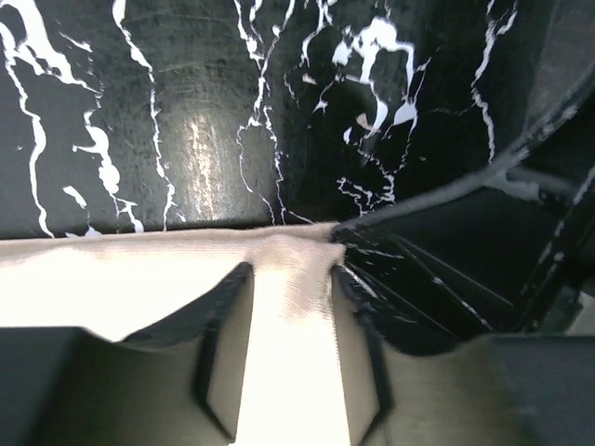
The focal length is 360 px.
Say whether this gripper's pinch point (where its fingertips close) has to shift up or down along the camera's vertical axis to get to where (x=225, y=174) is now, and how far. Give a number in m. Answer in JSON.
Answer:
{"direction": "up", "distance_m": 0.042}

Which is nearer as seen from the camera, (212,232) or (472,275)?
(472,275)

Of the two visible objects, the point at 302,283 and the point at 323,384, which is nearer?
the point at 302,283

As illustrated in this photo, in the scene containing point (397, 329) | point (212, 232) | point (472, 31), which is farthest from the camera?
point (212, 232)

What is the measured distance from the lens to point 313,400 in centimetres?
18.5

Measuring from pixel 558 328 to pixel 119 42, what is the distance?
0.17m

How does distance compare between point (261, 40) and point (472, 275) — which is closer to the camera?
point (472, 275)

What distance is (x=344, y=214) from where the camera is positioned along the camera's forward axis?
162mm

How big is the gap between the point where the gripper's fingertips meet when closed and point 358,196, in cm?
4.4

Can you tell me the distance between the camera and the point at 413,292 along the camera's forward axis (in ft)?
0.40

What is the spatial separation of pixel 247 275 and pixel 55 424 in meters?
0.10

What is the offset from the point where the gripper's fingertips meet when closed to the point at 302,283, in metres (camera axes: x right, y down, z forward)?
(0.003, 0.005, 0.004)

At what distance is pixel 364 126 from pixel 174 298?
0.11 m

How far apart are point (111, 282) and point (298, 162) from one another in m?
0.10

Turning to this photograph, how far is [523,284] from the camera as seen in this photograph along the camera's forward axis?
9.1 centimetres

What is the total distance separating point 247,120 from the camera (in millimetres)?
147

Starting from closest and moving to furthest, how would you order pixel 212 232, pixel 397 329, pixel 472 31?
1. pixel 397 329
2. pixel 472 31
3. pixel 212 232

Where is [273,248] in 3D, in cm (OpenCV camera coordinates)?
(-1.1, 0.9, 15.4)

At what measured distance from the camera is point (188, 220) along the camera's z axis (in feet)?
0.54

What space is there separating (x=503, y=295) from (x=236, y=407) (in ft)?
0.27

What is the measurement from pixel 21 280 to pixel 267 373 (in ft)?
0.40

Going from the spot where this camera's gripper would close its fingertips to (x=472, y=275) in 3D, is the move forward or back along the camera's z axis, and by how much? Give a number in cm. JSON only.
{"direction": "back", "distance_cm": 4.8}

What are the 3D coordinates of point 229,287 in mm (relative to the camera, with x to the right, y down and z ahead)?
(-22, 19, 113)

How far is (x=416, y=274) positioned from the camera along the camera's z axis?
0.12 metres

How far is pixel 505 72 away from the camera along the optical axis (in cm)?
13.8

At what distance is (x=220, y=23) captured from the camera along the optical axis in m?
0.13

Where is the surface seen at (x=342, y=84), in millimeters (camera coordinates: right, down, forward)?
(17, -55, 141)
